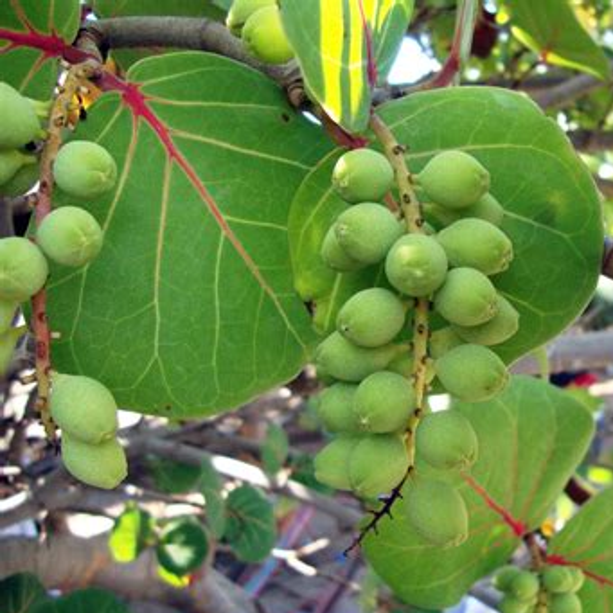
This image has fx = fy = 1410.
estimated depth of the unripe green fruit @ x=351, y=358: 34.1 cm.
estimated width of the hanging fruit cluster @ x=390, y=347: 4.2 cm.
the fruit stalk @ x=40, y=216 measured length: 8.9 cm.
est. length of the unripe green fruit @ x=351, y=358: 1.8 cm.
